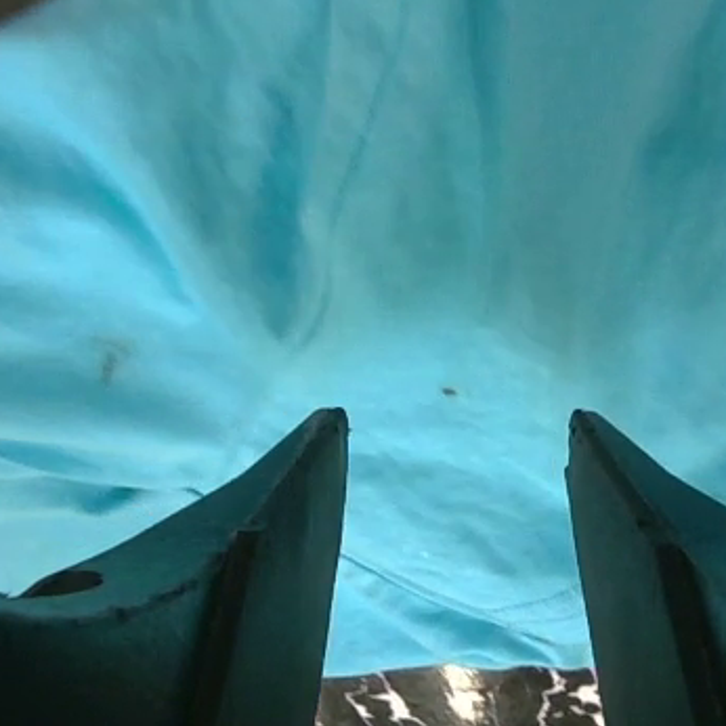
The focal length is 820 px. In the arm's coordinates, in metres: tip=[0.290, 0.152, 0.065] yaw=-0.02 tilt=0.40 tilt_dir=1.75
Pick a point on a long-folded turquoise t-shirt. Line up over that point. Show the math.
Long-folded turquoise t-shirt: at (471, 141)
Going straight down, the gripper lands at: (468, 339)
Offset right in the picture ≈ 0.001 m
Offset up in the picture ≈ 0.044 m
Picture right, in the arm's axes = (cos(yaw), sin(yaw)) = (cos(-0.02), sin(-0.02)) = (1.000, -0.020)
Picture up, in the arm's axes = (-sin(yaw), cos(yaw)) = (0.020, 1.000)
Move = offset right · picture right + offset up · picture up = 0.001 · (1.000, -0.020) + 0.044 · (0.020, 1.000) = (0.002, 0.044) m
New position = tip + move = (0.290, 0.152) + (0.002, 0.044) = (0.292, 0.196) m
Distance to move = √(0.002² + 0.044²) = 0.044 m
Lined up to begin with (within 0.02 m)? 0.044 ≥ 0.02, so no
